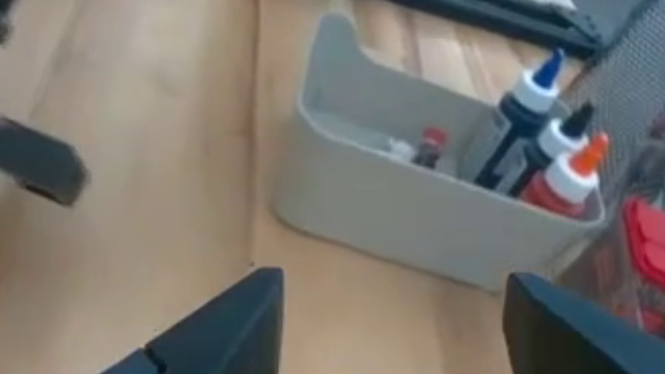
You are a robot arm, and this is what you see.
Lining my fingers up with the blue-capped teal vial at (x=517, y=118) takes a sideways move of 10.5 centimetres to the right.
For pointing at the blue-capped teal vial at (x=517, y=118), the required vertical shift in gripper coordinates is down.
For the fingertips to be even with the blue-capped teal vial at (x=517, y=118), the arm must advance 34.0 centimetres.
